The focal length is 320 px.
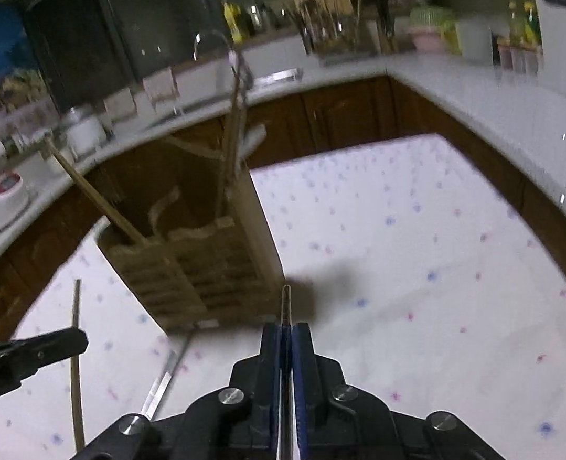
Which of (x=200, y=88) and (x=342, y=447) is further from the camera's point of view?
(x=200, y=88)

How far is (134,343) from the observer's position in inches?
12.94

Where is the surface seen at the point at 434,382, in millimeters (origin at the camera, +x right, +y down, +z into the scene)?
(113, 111, 201)

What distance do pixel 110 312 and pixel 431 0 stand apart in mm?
1988

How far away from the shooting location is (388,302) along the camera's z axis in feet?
0.916

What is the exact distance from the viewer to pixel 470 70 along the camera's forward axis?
0.789 m

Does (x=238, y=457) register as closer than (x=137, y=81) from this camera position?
Yes

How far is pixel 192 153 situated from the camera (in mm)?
285

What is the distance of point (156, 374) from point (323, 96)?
3.833 feet

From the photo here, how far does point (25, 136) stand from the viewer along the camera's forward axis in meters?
1.485

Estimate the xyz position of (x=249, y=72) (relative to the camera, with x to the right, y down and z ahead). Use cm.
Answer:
(-17.8, -86.3, 161.2)

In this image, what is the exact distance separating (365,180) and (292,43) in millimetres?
1393

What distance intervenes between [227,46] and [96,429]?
1.788 meters

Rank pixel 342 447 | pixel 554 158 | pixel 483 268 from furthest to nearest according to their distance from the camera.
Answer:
pixel 554 158 > pixel 483 268 > pixel 342 447

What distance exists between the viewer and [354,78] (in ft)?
3.741

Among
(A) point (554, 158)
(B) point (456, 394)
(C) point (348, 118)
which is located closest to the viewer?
(B) point (456, 394)

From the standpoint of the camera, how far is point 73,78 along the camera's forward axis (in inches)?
71.90

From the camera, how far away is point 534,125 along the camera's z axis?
383 mm

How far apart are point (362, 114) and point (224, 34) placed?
0.921m

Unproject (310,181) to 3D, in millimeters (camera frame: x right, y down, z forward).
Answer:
(46, -80, 530)

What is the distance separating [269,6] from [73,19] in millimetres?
1433

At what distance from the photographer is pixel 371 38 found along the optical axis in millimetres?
1390

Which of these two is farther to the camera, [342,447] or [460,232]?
[460,232]
